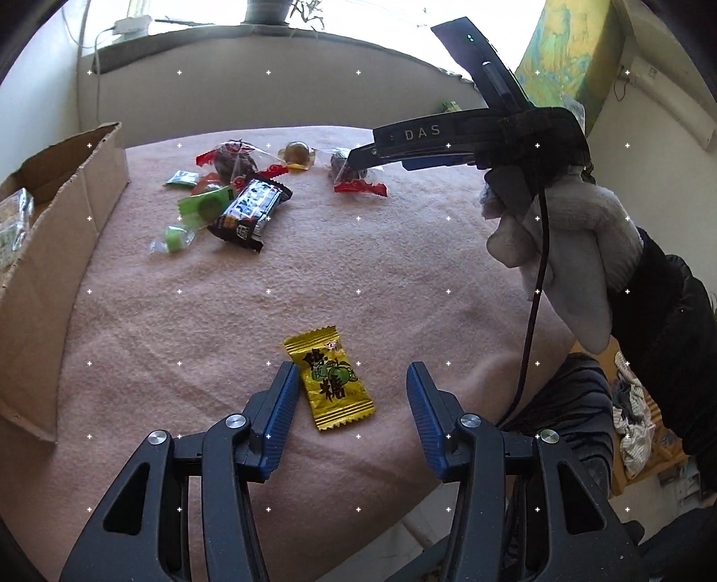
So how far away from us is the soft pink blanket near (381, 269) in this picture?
Around 7.2in.
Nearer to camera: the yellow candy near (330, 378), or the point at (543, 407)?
The yellow candy near (330, 378).
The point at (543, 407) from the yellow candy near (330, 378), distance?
Around 10.1in.
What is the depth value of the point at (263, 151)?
Around 10.3in.
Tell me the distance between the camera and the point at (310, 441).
Around 4.1in.
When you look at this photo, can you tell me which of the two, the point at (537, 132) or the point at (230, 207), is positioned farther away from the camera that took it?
The point at (230, 207).
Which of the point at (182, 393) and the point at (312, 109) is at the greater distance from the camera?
The point at (312, 109).
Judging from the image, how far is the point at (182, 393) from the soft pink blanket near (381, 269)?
Around 5.5in.
